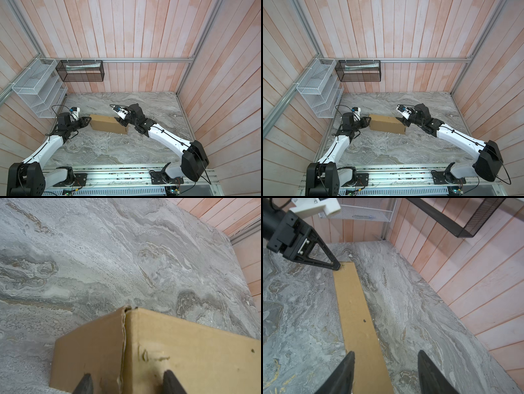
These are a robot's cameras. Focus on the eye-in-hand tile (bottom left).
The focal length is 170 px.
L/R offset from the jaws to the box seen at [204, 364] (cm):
right: 5
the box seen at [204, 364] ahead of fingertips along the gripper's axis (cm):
2
